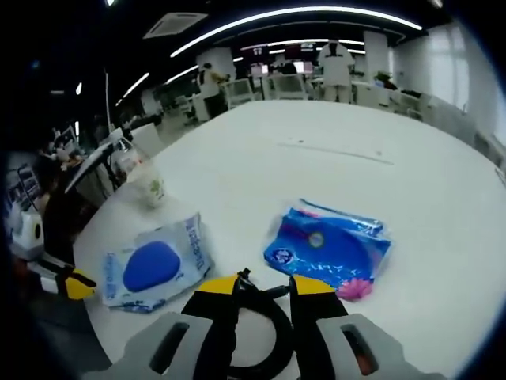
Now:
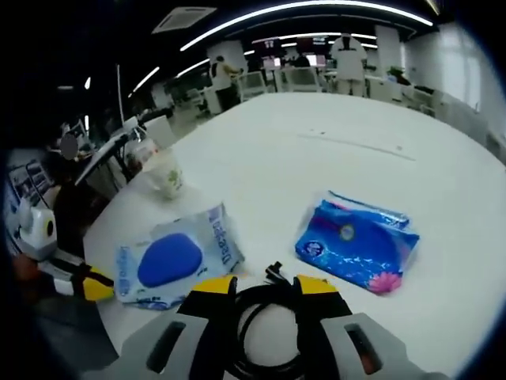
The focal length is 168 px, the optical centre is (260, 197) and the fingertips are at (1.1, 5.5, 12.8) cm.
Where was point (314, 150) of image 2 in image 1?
[291, 159]
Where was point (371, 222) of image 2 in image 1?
[341, 229]
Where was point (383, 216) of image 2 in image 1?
[355, 222]
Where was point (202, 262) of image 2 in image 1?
[179, 268]
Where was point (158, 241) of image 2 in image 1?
[141, 249]
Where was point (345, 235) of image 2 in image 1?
[314, 242]
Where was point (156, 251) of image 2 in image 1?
[139, 258]
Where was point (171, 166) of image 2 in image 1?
[153, 177]
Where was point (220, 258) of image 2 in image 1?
[194, 264]
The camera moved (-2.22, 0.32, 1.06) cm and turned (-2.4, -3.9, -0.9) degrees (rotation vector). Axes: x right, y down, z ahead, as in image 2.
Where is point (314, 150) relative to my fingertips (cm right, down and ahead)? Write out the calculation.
Same point in image 1: (291, 159)
Lens distortion: too large to triangulate
Depth ≈ 32.3 cm
Right of the camera ≈ 11.0 cm
Down from the camera ≈ -9.6 cm
Offset = (right, down, depth) − fingertips = (11.0, -9.6, 32.3) − (1.1, 5.5, 12.8) = (9.9, -15.1, 19.5) cm
Would the fingertips close on that exact spot? no
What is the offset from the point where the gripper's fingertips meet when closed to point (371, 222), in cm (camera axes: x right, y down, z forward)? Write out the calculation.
Same point in image 1: (341, 229)
Lens distortion: too large to triangulate
Depth ≈ 15.7 cm
Right of the camera ≈ 12.5 cm
Down from the camera ≈ 2.7 cm
Offset = (right, down, depth) − fingertips = (12.5, 2.7, 15.7) − (1.1, 5.5, 12.8) = (11.4, -2.8, 2.9) cm
Would the fingertips close on that exact spot? no
